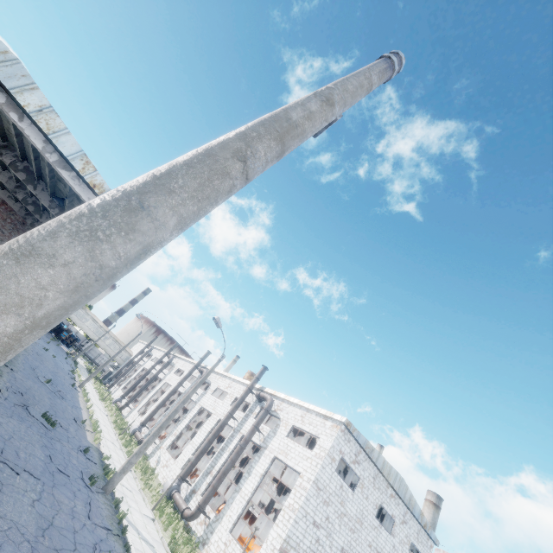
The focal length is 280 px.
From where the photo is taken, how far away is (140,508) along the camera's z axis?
15.9 metres

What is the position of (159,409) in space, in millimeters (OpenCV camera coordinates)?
(-14503, 16429, 34250)

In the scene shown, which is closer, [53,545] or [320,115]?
[320,115]

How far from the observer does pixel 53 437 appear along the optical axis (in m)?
14.7

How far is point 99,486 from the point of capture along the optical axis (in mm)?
14031

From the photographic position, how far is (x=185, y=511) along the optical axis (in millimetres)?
19484

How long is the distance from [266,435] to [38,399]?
16141 millimetres

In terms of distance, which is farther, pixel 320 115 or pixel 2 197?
pixel 2 197

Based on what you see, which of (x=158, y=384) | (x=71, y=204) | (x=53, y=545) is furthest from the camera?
(x=158, y=384)

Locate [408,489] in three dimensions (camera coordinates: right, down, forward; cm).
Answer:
(1115, 1802, 2339)

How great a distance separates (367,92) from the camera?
2955 millimetres

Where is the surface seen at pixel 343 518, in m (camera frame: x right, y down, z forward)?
(4.55, 16.48, 18.80)

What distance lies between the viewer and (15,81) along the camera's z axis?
928cm

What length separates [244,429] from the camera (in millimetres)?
24531

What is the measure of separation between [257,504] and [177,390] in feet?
167

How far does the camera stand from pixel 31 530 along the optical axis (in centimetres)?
799

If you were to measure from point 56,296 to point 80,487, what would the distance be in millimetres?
16752

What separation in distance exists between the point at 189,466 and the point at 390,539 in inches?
669

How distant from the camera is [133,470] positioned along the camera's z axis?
2138 centimetres

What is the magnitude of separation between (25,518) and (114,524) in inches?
207

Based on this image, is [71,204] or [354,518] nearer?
[71,204]

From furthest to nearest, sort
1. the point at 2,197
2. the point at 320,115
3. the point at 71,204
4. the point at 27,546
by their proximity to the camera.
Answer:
the point at 2,197
the point at 71,204
the point at 27,546
the point at 320,115

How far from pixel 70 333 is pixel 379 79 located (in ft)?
262
